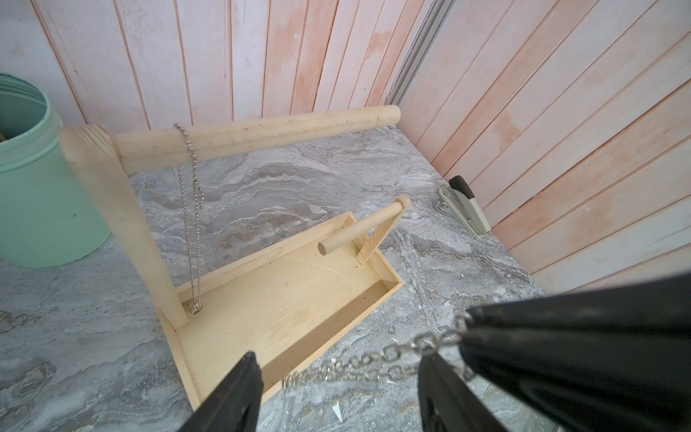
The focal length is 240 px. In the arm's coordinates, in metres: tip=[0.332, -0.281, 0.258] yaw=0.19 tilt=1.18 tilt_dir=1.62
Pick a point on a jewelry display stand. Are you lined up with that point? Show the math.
Jewelry display stand: pixel (280, 299)
Going straight down, the gripper lands at: (270, 406)
Gap right in the picture ≈ -0.007 m, ignoring height (the point only appears right of the landing spot because of the viewpoint)
Gap up in the picture ≈ 0.115 m
Picture right, in the arm's axes = (cos(yaw), sin(yaw)) = (cos(0.19), sin(0.19)) = (0.982, 0.189)
Picture up, in the arm's axes = (-sin(yaw), cos(yaw)) = (-0.189, 0.982)
Move = gap right * picture right + gap up * picture up = -0.007 * (0.982, 0.189) + 0.115 * (-0.189, 0.982) = (-0.029, 0.112) m
New position = tip + move = (0.332, -0.281) + (-0.029, 0.112) = (0.303, -0.169) m
Length of the move = sqrt((-0.029)^2 + 0.112^2) = 0.116 m
Lined up (within 0.02 m)? 0.116 >= 0.02, so no
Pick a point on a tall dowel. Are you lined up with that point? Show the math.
Tall dowel: pixel (262, 130)
Going straight down, the gripper lands at: (270, 406)
Gap right in the picture ≈ -0.054 m
Gap up in the picture ≈ 0.117 m
Picture right, in the arm's axes = (cos(yaw), sin(yaw)) = (cos(0.19), sin(0.19)) = (0.982, 0.189)
Picture up, in the arm's axes = (-sin(yaw), cos(yaw)) = (-0.189, 0.982)
Move = gap right * picture right + gap up * picture up = -0.054 * (0.982, 0.189) + 0.117 * (-0.189, 0.982) = (-0.075, 0.105) m
New position = tip + move = (0.332, -0.281) + (-0.075, 0.105) = (0.257, -0.176) m
Length of the move = sqrt((-0.075)^2 + 0.105^2) = 0.129 m
Lined up (within 0.02 m)? 0.129 >= 0.02, so no
